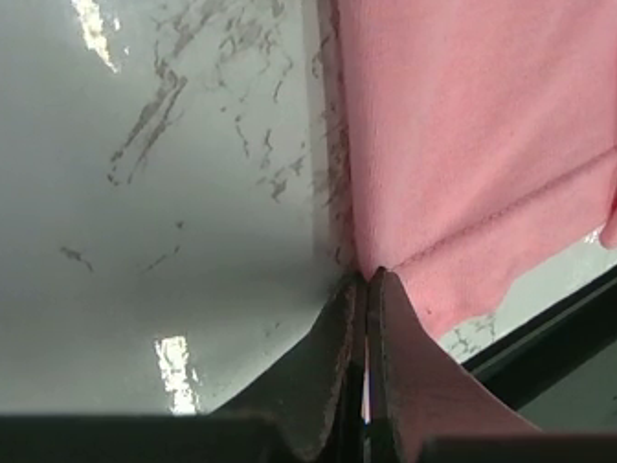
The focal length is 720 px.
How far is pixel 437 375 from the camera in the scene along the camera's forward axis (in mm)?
92

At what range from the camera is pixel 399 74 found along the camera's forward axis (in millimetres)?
124

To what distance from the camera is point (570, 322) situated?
243 mm

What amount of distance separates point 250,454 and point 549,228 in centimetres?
15.6

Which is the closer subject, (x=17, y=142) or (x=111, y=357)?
(x=17, y=142)

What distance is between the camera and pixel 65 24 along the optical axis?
0.09 meters

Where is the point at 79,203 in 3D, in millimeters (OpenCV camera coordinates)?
(-33, -4, 107)

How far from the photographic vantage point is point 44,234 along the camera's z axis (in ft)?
0.35

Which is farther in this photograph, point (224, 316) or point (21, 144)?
point (224, 316)

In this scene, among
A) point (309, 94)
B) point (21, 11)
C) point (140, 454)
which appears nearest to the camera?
point (140, 454)

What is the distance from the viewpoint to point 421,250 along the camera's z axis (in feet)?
0.50

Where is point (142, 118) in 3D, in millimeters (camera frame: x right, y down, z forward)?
(-24, -16, 106)

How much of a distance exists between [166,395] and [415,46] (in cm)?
7.7

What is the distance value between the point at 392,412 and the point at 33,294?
0.06m

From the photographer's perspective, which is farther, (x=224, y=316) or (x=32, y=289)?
(x=224, y=316)

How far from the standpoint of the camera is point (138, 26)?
99 millimetres

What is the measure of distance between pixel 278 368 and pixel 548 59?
0.09 meters

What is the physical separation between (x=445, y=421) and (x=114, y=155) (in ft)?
0.20

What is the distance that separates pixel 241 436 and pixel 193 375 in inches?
4.15

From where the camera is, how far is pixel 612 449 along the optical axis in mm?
32

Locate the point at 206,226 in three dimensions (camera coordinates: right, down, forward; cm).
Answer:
(-1.7, -0.1, 12.2)

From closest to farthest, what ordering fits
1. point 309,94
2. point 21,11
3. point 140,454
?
point 140,454, point 21,11, point 309,94

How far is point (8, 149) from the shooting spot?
9.7 centimetres
